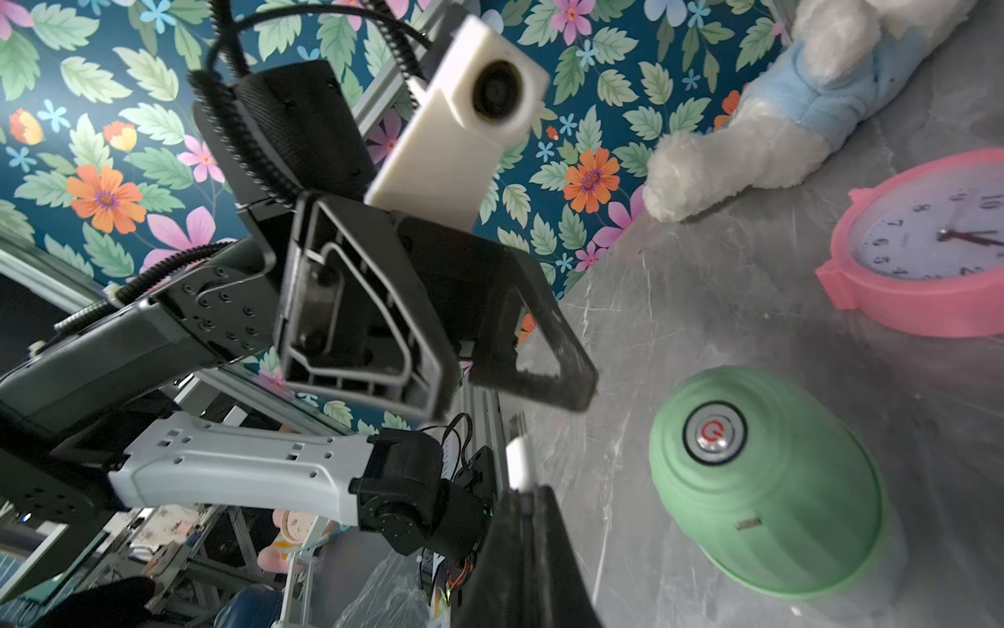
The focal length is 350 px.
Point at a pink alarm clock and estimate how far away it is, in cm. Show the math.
Pixel: (915, 269)
Endpoints: (910, 170), (910, 333)
Span in pixels = 333 - 170 = 163 px
Physical span ≈ 10.6 cm
Distance from the camera = focal length · physical span / span in pixels = 350 · 10.6 / 163 = 22.8 cm
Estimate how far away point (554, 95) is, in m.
0.544
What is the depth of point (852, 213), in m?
0.249
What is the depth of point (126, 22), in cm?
44.3
